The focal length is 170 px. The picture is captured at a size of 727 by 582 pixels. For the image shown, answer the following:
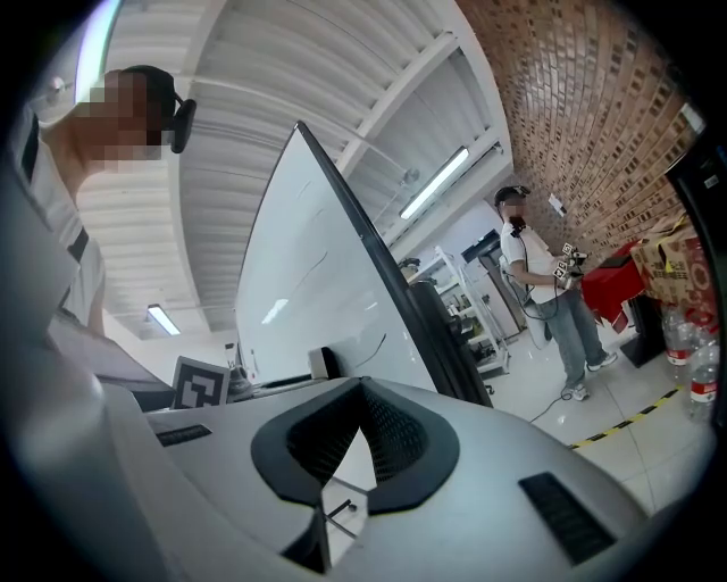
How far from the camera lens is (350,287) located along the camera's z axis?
0.771ft

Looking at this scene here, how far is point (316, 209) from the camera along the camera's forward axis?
0.293 m

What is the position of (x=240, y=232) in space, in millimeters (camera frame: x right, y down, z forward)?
(-1648, -796, 1927)

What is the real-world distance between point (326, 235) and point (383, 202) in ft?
9.435

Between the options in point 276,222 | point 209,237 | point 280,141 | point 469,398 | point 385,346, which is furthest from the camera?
point 209,237

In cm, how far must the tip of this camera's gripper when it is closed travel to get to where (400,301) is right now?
9.7

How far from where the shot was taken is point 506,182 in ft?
8.774

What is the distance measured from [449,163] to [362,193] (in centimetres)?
142.8

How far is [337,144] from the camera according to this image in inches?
61.15

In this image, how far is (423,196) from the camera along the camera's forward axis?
2686 millimetres

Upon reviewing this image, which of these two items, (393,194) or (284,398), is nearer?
(284,398)

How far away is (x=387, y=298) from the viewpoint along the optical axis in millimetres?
192

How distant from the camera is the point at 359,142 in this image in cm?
153.5

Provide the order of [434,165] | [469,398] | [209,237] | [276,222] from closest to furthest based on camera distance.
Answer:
1. [469,398]
2. [276,222]
3. [209,237]
4. [434,165]

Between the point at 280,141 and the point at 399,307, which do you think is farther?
the point at 280,141

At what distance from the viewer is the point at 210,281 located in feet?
7.688

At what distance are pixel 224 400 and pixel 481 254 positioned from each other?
198.86 inches

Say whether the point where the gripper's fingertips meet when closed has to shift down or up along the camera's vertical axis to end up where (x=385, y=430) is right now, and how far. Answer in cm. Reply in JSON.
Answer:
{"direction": "down", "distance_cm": 2.2}

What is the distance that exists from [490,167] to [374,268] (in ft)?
13.040

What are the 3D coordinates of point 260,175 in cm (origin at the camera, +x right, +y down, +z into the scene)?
(-108.8, -122.9, 144.0)

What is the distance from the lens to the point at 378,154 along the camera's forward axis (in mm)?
1867

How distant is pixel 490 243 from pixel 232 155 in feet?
16.878

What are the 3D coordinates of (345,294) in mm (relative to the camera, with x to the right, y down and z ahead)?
(-26, 4, 242)

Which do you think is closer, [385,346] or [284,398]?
[284,398]

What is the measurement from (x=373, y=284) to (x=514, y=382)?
3079 mm

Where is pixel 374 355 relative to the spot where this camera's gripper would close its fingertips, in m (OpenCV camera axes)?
(0.020, 0.027, 0.102)

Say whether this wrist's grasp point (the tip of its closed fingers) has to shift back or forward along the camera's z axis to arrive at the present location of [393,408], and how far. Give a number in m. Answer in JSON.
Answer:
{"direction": "back", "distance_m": 0.033}
